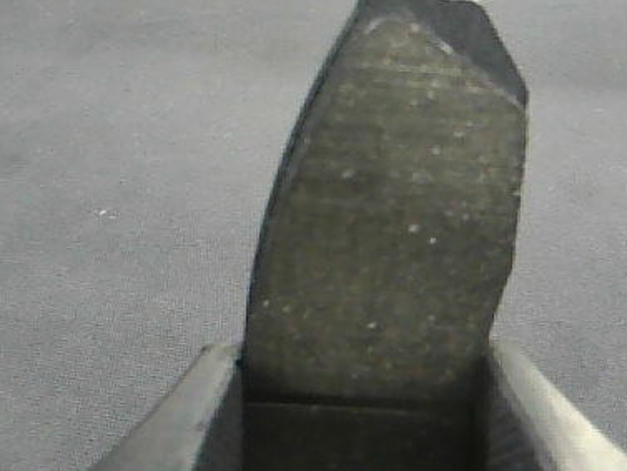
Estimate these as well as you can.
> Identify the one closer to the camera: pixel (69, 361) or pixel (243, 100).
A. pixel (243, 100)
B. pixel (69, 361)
B
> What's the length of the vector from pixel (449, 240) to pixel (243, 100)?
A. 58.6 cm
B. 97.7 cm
A
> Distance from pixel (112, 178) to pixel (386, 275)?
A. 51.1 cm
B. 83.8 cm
A
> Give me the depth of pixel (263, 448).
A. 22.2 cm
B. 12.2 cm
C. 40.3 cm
B
